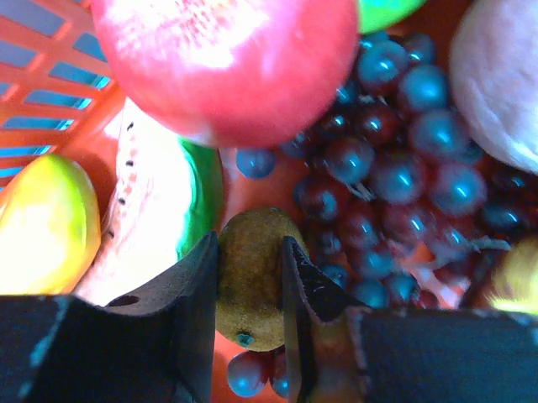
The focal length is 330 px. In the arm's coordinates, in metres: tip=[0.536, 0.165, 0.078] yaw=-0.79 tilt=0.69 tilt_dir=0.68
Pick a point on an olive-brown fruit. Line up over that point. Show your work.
Olive-brown fruit: pixel (252, 294)
Where the gripper would land: (254, 242)
Gap right in the image: about -0.002 m
Gap up in the image: about -0.009 m
Image right, in the arm's axes = (cos(yaw), sin(yaw)) = (cos(-0.79), sin(-0.79)) = (0.704, -0.710)
Image up, in the arm's axes = (-sin(yaw), cos(yaw)) = (0.710, 0.704)
Move = gap right * image right + gap up * image up = -0.002 * (0.704, -0.710) + (-0.009) * (0.710, 0.704) = (-0.008, -0.005) m
New position = tip + move = (0.536, 0.165) + (-0.008, -0.005) = (0.528, 0.160) m
Distance to move = sqrt((-0.008)^2 + (-0.005)^2) = 0.009 m
Already lined up (within 0.02 m)? 0.009 < 0.02, so yes
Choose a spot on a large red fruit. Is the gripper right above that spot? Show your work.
Large red fruit: pixel (226, 60)
Where the gripper would land: (254, 242)
Gap right in the image: about -0.008 m
Gap up in the image: about 0.064 m
Image right, in the arm's axes = (cos(yaw), sin(yaw)) = (cos(-0.79), sin(-0.79)) = (0.704, -0.710)
Image up, in the arm's axes = (-sin(yaw), cos(yaw)) = (0.710, 0.704)
Move = gap right * image right + gap up * image up = -0.008 * (0.704, -0.710) + 0.064 * (0.710, 0.704) = (0.040, 0.051) m
New position = tip + move = (0.536, 0.165) + (0.040, 0.051) = (0.576, 0.216) m
Distance to move = sqrt(0.040^2 + 0.051^2) = 0.065 m
Lined up (within 0.02 m)? 0.065 >= 0.02, so no
